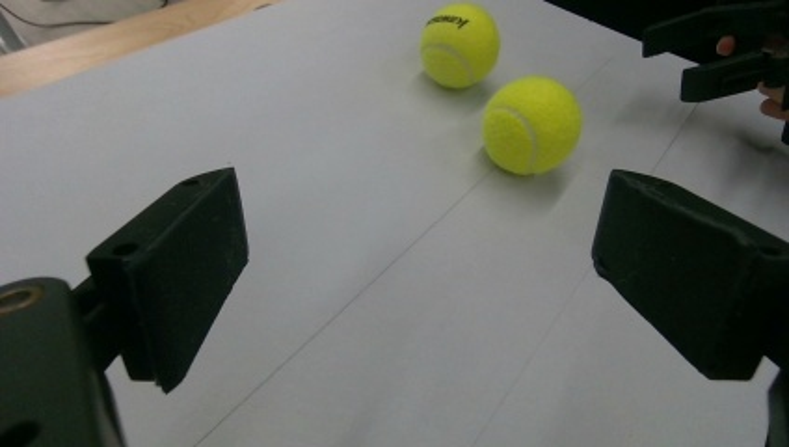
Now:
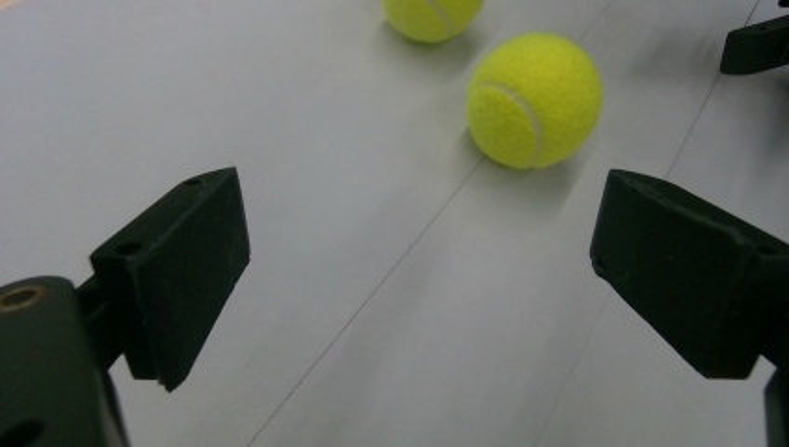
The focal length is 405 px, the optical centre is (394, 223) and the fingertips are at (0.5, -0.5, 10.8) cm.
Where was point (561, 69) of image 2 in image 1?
[549, 97]
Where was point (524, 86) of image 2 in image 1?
[523, 108]
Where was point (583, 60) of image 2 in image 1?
[566, 93]
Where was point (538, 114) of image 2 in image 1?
[534, 127]
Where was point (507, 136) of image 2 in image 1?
[511, 144]
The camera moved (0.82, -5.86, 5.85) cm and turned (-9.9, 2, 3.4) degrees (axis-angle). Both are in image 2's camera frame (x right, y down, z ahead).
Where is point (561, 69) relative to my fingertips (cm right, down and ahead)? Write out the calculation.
Same point in image 1: (549, 97)
Lens distortion: small
Corrected for the turn = (549, 97) rotated by (9.9, -2, -3.4) degrees = (534, 8)
Parallax in y = 8 - 69 = -61 px
Pixels from centre = 8 - 223 = -215 px
Depth = (focal length * move down - pixels from centre * move ahead) / parallax = (405 * (-5.86) - (-215) * 5.85) / (-61) = (-2373.3 - (-1257.75)) / (-61) = -1115.55 / (-61) = 18.3 cm
Right of the camera = (x - centre x) * depth / focal length = (561 - 394) * 18.3 / 405 = 7.5 cm
Down from the camera = (y - centre y) * depth / focal length = (69 - 223) * 18.3 / 405 = -7.0 cm
Offset = (right, down, depth) - fingertips = (7.5, -7.0, 18.3) - (0.5, -0.5, 10.8) = (7.0, -6.5, 7.5) cm
Between the fingers? no
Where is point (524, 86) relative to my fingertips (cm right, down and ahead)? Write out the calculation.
Same point in image 1: (523, 108)
Lens distortion: small
Corrected for the turn = (523, 108) rotated by (9.9, -2, -3.4) degrees = (506, 22)
Parallax in y = 22 - 86 = -64 px
Pixels from centre = 22 - 223 = -201 px
Depth = (focal length * move down - pixels from centre * move ahead) / parallax = (405 * (-5.86) - (-201) * 5.85) / (-64) = (-2373.3 - (-1175.85)) / (-64) = -1197.45 / (-64) = 18.7 cm
Right of the camera = (x - centre x) * depth / focal length = (524 - 394) * 18.7 / 405 = 6.0 cm
Down from the camera = (y - centre y) * depth / focal length = (86 - 223) * 18.7 / 405 = -6.3 cm
Offset = (right, down, depth) - fingertips = (6.0, -6.3, 18.7) - (0.5, -0.5, 10.8) = (5.5, -5.8, 7.9) cm
Between the fingers? no
